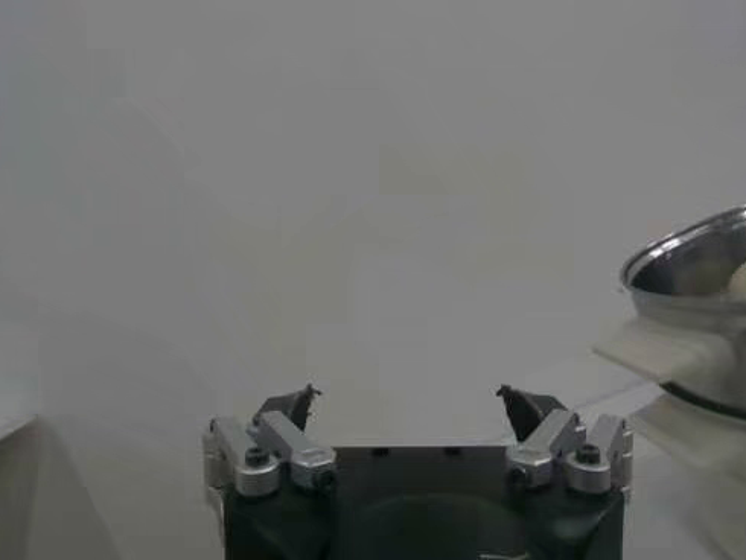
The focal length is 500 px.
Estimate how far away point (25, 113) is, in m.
0.582
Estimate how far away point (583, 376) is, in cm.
67.7
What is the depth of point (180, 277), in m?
0.621
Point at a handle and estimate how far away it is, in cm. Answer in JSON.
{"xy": [672, 355], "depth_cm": 29.2}
